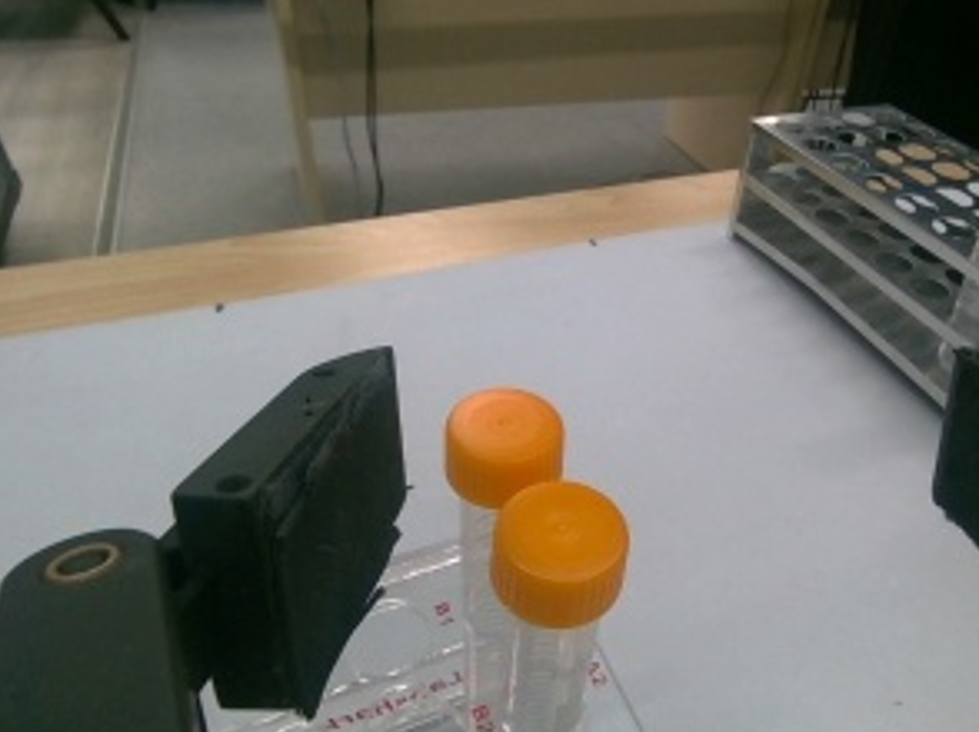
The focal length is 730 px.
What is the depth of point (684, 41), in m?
1.572
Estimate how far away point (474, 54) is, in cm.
144.9
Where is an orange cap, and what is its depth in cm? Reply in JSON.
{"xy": [557, 534], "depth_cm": 10.9}
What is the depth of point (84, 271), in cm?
39.2
